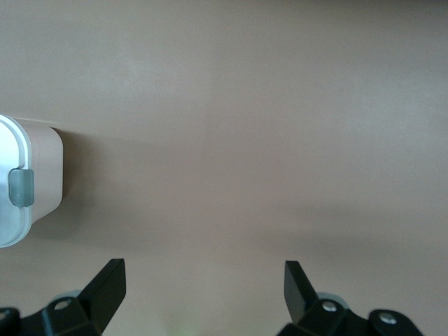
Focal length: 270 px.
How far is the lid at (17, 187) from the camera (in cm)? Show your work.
True span ~ 20.9 cm
Edges: (17, 122), (17, 241)
Span in pixels = 241 - 122 = 119 px
Distance = focal length * true span / span in pixels = 270 * 20.9 / 119 = 47.4 cm
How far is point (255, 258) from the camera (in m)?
0.621
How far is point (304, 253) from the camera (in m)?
0.614
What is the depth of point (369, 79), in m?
0.549
